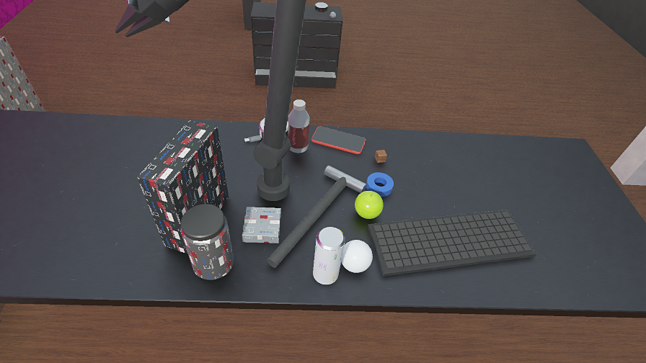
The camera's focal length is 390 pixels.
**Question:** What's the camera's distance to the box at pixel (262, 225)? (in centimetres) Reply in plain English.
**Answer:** The box at pixel (262, 225) sits 84.8 cm from the camera.

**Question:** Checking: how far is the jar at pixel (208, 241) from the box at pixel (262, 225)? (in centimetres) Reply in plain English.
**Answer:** As the crow flies, the jar at pixel (208, 241) to the box at pixel (262, 225) is 17.8 cm.

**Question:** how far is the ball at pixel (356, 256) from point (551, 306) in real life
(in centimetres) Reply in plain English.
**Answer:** Straight-line distance, point (551, 306) to the ball at pixel (356, 256): 41.5 cm.

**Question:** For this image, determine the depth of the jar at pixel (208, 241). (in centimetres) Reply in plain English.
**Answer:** The jar at pixel (208, 241) lies at roughly 68.5 cm from the camera.

